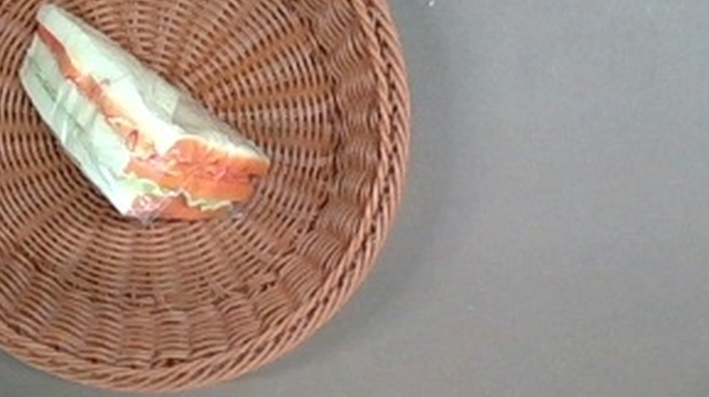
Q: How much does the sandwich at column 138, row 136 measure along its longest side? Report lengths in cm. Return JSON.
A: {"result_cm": 14.2}
